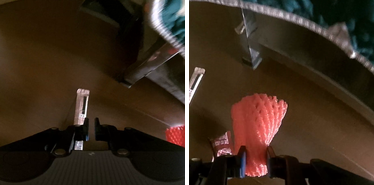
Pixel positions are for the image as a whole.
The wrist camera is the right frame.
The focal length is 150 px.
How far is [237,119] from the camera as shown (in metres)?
0.13

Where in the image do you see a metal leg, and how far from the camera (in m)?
[249,45], 0.250 m

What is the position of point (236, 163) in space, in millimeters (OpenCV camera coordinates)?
(-29, 46, 87)

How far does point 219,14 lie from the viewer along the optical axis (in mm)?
364

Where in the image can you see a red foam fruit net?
(258, 126)

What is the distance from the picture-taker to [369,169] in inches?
10.14

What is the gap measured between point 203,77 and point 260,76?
4.93 inches

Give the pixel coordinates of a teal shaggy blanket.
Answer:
[341,0]

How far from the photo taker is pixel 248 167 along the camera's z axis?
0.365 ft

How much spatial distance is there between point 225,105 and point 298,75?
158 millimetres

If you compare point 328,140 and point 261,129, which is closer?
point 261,129

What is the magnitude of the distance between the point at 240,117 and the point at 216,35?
0.966 feet

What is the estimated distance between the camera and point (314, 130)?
0.28m

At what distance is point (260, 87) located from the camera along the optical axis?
0.30 meters

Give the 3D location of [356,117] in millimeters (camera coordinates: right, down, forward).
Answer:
(161, 46, 291)

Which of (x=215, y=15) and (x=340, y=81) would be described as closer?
(x=340, y=81)

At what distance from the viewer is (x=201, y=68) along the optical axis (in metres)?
0.31

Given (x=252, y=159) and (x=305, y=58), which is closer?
(x=252, y=159)

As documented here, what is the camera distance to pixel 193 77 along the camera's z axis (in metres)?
0.30

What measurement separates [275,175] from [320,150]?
0.20 m

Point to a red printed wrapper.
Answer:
(222, 142)
